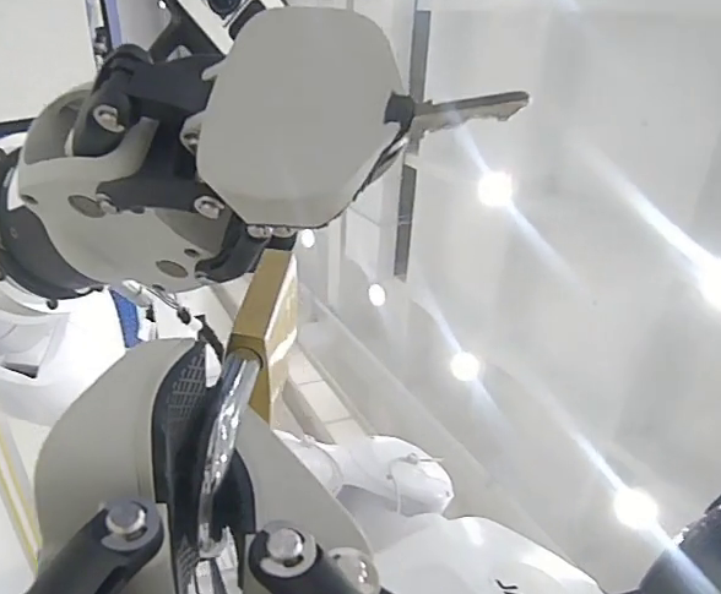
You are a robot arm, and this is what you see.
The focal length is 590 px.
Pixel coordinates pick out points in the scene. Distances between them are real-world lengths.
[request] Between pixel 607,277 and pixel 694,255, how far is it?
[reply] ~0.93 m
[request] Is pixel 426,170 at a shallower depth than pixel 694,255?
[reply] no
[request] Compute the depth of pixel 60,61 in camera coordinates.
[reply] ~2.66 m
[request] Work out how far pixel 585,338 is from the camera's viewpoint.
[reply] ~8.13 m
